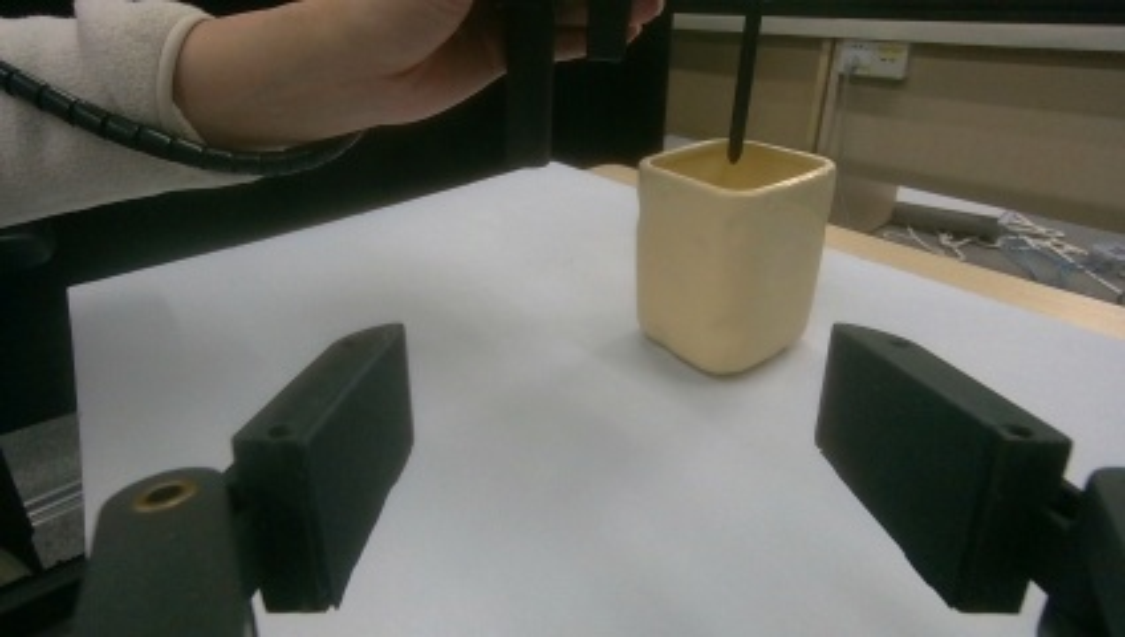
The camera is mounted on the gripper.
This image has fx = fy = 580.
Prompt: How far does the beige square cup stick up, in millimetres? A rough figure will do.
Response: 110 mm.

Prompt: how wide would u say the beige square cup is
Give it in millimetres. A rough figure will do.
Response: 99 mm.

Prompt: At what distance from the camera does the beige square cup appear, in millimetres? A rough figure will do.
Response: 283 mm.

